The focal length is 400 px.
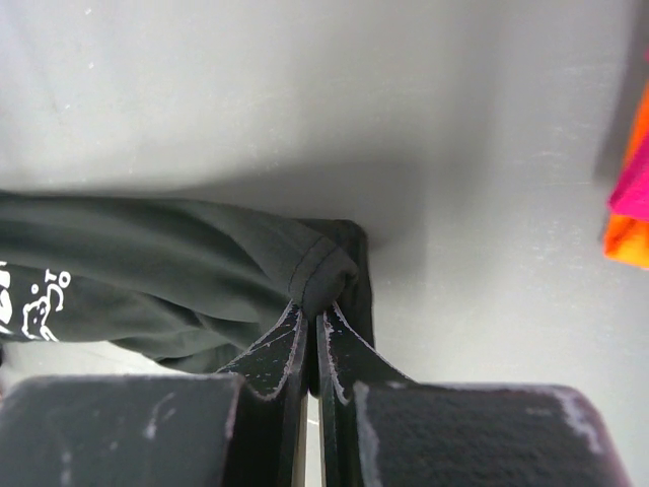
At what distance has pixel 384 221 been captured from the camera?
18.9 centimetres

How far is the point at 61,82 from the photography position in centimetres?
23.7

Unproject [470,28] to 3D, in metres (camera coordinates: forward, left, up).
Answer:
(0.142, -0.053, 0.079)

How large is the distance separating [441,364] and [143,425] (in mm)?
201

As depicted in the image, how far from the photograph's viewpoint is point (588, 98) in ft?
0.449

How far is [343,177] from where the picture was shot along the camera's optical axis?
7.38 inches

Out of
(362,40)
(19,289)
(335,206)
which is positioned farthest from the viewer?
(19,289)

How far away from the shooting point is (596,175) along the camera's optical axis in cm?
14.5

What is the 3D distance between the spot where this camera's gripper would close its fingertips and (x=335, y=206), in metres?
0.062

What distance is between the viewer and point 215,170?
8.55 inches

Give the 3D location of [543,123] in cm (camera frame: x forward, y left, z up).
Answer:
(14.6, -8.1, 4.6)

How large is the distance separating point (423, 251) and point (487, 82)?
0.076 meters

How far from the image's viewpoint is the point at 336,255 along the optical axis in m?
0.143

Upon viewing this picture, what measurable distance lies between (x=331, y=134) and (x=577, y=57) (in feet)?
0.317

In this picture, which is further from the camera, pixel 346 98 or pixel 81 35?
pixel 81 35

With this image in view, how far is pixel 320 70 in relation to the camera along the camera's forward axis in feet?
0.559

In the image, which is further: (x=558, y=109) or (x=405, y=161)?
(x=405, y=161)

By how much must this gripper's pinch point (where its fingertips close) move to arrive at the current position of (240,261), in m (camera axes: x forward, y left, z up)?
(0.069, 0.042, 0.012)

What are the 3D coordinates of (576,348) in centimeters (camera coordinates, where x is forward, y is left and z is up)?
(17.7, -11.3, -4.6)

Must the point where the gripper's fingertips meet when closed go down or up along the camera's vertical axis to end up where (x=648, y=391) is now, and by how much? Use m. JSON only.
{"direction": "down", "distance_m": 0.043}

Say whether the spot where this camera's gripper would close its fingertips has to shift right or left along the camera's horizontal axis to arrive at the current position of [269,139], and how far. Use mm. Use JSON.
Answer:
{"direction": "left", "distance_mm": 23}

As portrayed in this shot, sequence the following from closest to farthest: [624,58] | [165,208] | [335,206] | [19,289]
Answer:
[624,58], [335,206], [165,208], [19,289]

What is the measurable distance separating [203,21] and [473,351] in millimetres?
206

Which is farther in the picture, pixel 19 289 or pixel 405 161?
pixel 19 289

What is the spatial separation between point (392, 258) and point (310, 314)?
0.087m

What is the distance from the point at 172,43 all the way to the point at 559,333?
0.229 m

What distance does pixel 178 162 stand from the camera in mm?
225
